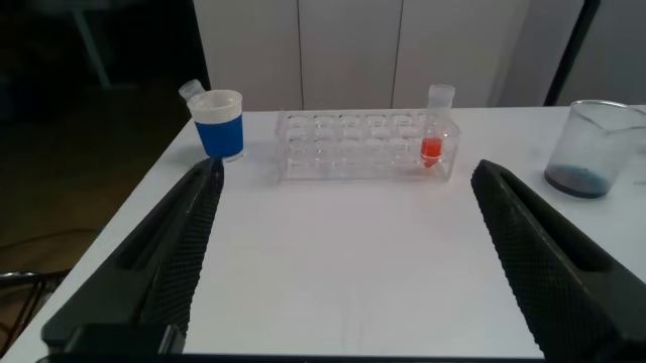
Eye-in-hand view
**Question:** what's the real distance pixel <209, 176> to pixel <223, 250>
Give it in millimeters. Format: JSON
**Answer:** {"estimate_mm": 268}

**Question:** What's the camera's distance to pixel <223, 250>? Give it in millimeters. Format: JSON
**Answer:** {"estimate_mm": 354}

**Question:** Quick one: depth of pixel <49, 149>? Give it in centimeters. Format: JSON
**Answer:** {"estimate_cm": 214.1}

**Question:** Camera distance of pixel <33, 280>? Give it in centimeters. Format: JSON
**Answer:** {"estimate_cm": 98.4}

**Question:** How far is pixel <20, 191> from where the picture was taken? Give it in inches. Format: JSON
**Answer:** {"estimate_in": 69.6}

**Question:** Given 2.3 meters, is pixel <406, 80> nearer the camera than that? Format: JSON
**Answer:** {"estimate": true}

